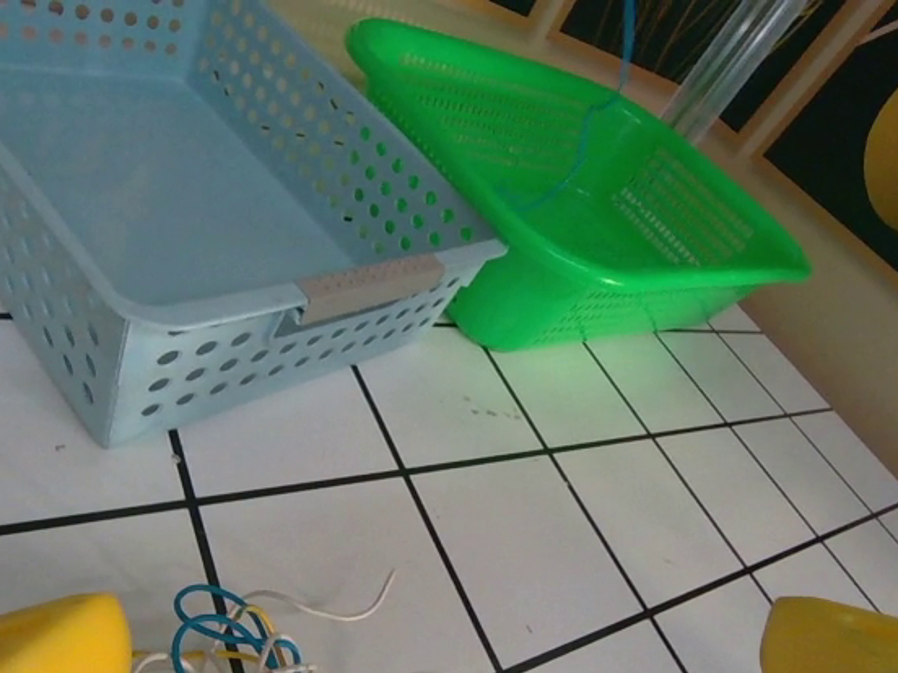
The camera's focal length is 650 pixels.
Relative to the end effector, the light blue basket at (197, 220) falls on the left.
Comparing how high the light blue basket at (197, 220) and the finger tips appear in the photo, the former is higher.
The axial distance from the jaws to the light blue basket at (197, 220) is 29 centimetres.
